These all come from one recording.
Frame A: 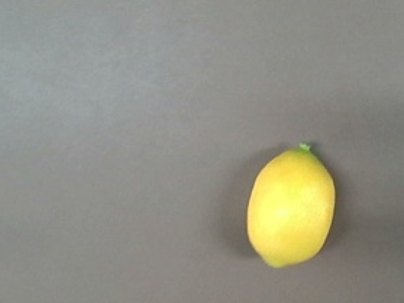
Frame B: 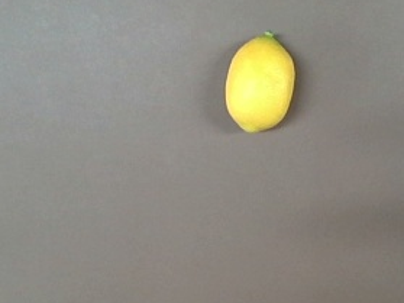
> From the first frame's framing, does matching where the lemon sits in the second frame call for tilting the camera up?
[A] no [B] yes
[A]
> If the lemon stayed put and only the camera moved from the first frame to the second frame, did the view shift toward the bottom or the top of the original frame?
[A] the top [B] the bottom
[B]
